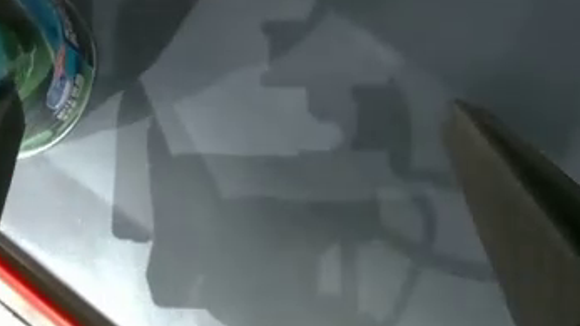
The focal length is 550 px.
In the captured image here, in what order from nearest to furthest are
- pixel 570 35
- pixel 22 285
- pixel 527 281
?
pixel 527 281, pixel 22 285, pixel 570 35

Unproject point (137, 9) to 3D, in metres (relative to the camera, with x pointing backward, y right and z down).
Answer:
(-0.215, -0.062, -0.063)

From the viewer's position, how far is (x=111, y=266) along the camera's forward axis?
0.20m

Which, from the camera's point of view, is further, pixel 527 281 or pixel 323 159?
pixel 323 159

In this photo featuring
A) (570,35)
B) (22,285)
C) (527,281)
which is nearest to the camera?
(527,281)

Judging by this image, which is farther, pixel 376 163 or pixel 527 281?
pixel 376 163

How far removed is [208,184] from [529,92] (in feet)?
0.44

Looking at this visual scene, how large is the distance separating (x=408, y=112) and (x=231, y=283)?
9.6 centimetres

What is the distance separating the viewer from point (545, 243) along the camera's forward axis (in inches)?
3.81

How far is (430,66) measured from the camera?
0.757 feet

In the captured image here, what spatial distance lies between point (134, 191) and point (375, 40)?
0.375 ft

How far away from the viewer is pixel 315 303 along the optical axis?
211mm

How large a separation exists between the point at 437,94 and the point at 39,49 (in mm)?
155

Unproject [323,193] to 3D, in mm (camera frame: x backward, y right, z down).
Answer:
(-217, 12, 11)

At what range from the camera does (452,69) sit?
0.761 ft

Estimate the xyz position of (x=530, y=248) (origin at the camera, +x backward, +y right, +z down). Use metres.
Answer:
(-0.101, 0.040, 0.014)

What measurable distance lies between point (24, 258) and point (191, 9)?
0.391 feet

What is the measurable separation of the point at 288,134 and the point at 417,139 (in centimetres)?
5.0

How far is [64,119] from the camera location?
18.5 centimetres

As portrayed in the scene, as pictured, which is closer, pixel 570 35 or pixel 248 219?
pixel 248 219

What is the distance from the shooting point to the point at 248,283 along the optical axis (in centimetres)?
20.8

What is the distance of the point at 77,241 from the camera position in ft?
0.66

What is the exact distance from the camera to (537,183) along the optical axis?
0.10m
